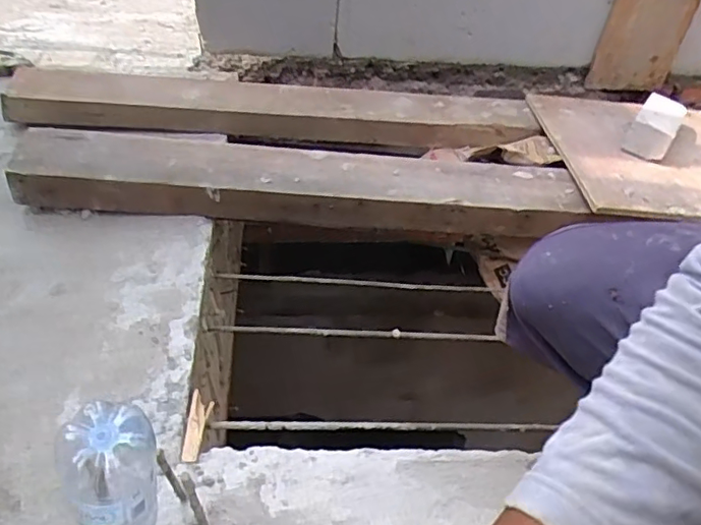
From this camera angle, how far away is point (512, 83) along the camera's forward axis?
1385 millimetres

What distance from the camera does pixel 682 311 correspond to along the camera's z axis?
0.295m

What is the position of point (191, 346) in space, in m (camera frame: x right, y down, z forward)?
(-0.201, 0.106, 0.752)

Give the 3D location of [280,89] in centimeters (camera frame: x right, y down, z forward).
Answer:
(-14.0, -34.7, 117.9)

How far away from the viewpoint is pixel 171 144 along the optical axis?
0.935 m

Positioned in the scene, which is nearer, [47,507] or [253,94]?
[47,507]

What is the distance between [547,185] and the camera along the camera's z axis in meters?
1.026

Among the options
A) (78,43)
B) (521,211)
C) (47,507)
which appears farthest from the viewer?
(78,43)

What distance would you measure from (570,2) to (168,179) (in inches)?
43.24

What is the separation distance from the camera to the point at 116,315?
77.5 centimetres

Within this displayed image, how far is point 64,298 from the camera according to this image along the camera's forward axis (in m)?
0.791

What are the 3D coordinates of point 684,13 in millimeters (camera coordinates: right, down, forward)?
(716, -534, 1273)

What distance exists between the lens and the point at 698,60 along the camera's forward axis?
1.368 m

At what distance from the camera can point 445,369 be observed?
6.931ft

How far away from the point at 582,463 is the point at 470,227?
728 mm

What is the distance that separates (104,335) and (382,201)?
44.9 centimetres

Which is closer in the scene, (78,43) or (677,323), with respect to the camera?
(677,323)

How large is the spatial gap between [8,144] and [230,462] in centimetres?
75.6

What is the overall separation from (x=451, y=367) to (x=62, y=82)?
60.97 inches

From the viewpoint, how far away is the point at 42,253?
0.849 m

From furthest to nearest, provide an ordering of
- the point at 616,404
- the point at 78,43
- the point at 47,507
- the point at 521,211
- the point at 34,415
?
the point at 78,43 > the point at 521,211 > the point at 34,415 > the point at 47,507 > the point at 616,404

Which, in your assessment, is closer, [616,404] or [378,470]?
[616,404]

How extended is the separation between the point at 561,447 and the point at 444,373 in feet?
6.127
